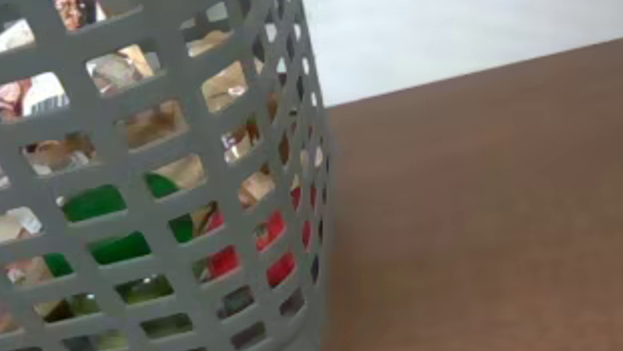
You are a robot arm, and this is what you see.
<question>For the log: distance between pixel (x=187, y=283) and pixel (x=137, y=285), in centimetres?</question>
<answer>Around 2.9 centimeters.</answer>
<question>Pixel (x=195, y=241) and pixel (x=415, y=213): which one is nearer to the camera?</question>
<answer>Pixel (x=195, y=241).</answer>
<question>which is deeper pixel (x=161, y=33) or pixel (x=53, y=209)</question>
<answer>Pixel (x=53, y=209).</answer>
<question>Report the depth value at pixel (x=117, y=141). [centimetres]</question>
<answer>Around 23.6 centimeters.</answer>
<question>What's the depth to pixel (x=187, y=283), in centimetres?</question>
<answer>Around 27.7 centimeters.</answer>
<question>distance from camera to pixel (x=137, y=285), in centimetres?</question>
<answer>Around 29.3 centimeters.</answer>
